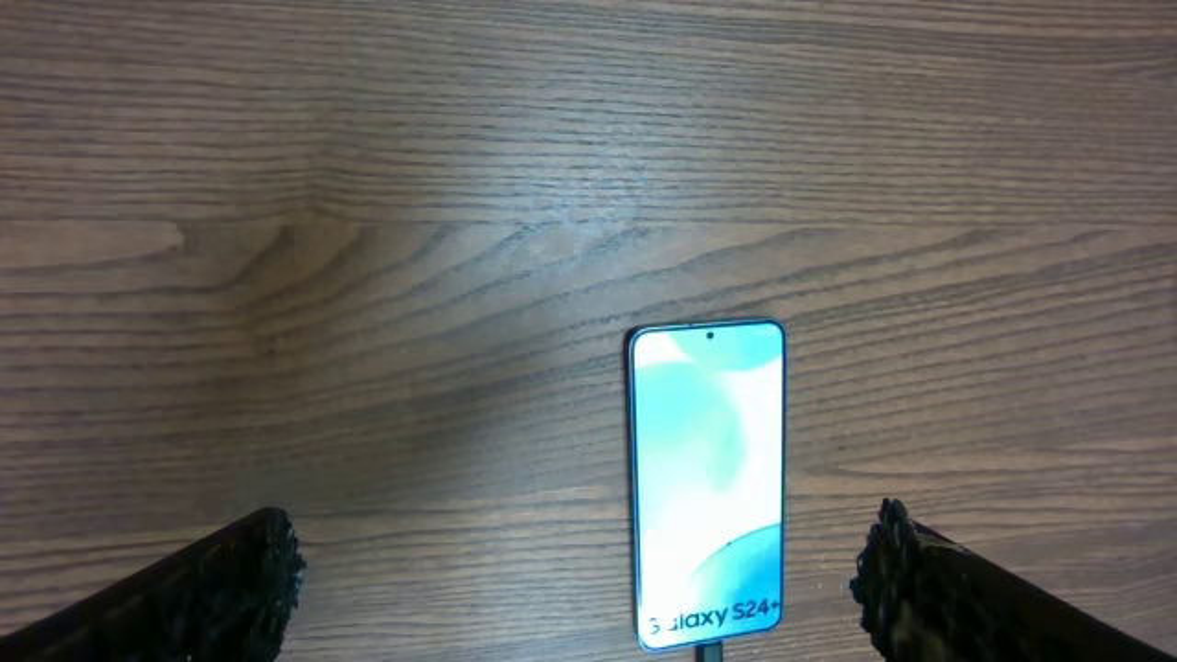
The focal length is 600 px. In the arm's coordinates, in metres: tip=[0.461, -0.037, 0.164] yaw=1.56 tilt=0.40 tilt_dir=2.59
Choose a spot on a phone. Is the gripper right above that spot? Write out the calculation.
Phone: pixel (705, 366)
Going straight down, the gripper lands at: (503, 365)
Offset right in the picture ≈ 0.090 m
Offset up in the picture ≈ -0.002 m
Picture right, in the arm's axes = (cos(yaw), sin(yaw)) = (cos(1.56), sin(1.56)) = (0.011, 1.000)
Picture up, in the arm's axes = (-sin(yaw), cos(yaw)) = (-1.000, 0.011)
Move = offset right × picture right + offset up × picture up = 0.090 × (0.011, 1.000) + (-0.002) × (-1.000, 0.011) = (0.003, 0.090) m
Goal = tip + move = (0.461, -0.037) + (0.003, 0.090) = (0.464, 0.053) m
Length of the move = √(0.003² + 0.090²) = 0.090 m
Lined up (within 0.02 m)? 0.090 ≥ 0.02, so no
